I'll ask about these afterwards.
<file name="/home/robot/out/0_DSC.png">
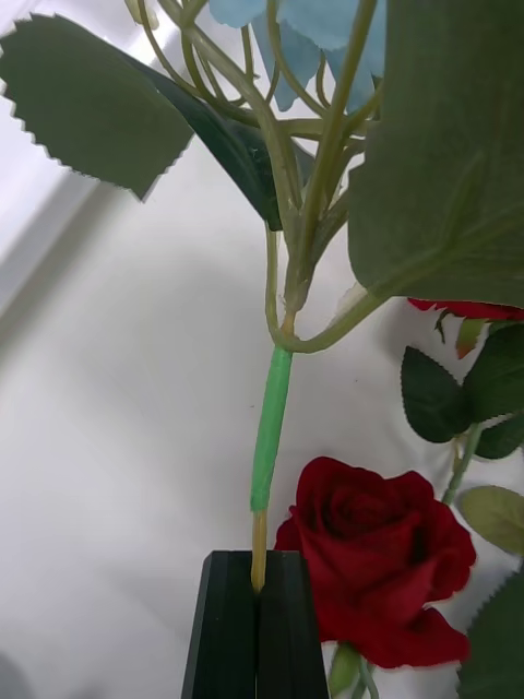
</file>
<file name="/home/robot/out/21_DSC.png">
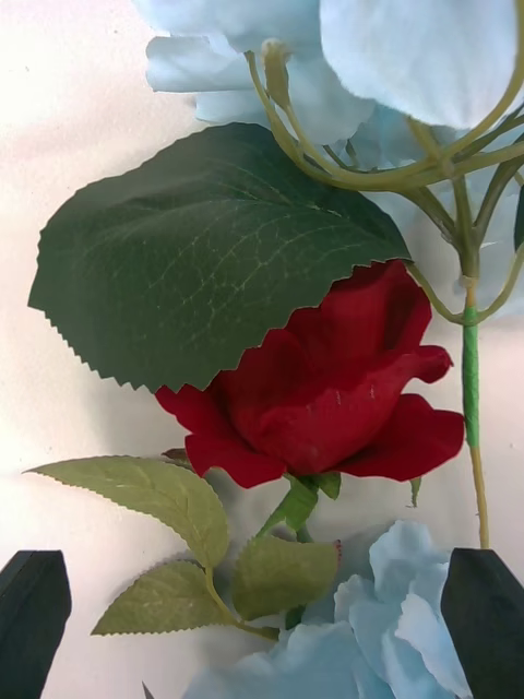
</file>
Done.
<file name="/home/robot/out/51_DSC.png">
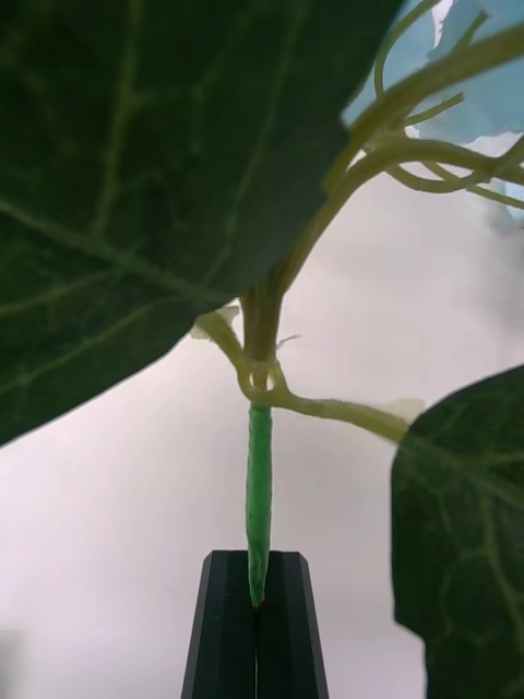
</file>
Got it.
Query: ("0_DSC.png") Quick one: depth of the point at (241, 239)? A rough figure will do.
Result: 0.23 m
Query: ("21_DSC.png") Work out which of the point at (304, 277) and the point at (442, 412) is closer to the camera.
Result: the point at (304, 277)
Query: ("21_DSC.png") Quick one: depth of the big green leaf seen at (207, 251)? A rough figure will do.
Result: 0.09 m
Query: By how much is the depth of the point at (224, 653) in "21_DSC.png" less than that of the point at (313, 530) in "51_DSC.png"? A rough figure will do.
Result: 0.10 m
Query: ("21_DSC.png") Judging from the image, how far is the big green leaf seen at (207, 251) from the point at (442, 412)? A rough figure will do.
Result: 0.09 m
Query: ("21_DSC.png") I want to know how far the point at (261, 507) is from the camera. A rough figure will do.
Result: 0.17 m
